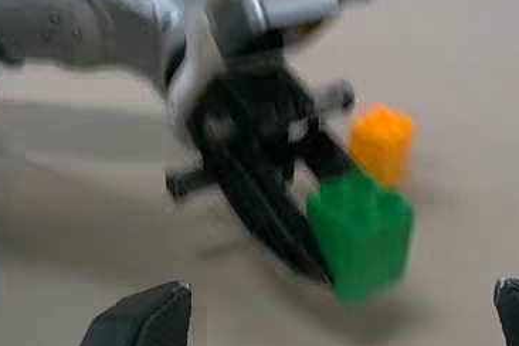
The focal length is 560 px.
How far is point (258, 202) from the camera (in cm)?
25.1
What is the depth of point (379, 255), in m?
0.243
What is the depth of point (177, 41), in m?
0.272
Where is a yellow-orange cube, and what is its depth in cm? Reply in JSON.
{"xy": [380, 135], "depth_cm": 33.1}
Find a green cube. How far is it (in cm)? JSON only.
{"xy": [362, 223], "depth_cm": 23.4}
